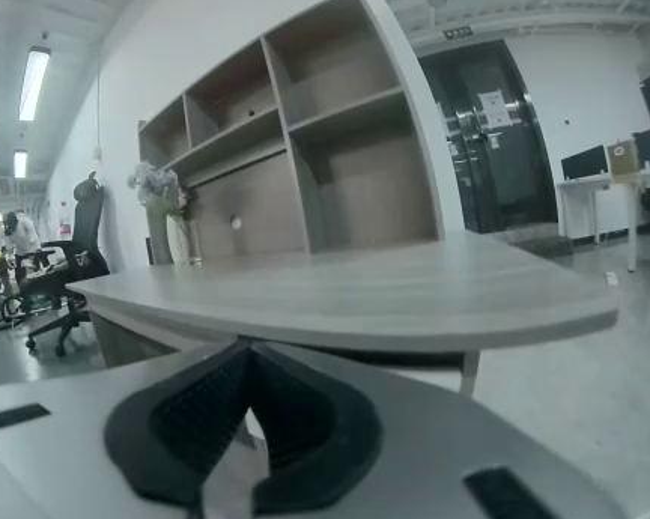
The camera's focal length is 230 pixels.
Question: Which one is less deep in the scene, the spot at column 258, row 307 or the spot at column 112, row 63?
Answer: the spot at column 258, row 307

Question: Tell me how far into the scene the spot at column 360, row 41 sits, measured from the camera. No need to be exact. Say it as you would aloud.
Answer: four hundred thirty-nine millimetres

Question: Would the spot at column 447, row 286 be more than 400 millimetres from the camera in this shot? Yes or no?
Answer: no

Question: What is the distance between the spot at column 270, row 131 and the spot at column 258, row 307, measured point to point? No need to be exact. Say it as you would aloud.
Answer: five hundred eleven millimetres

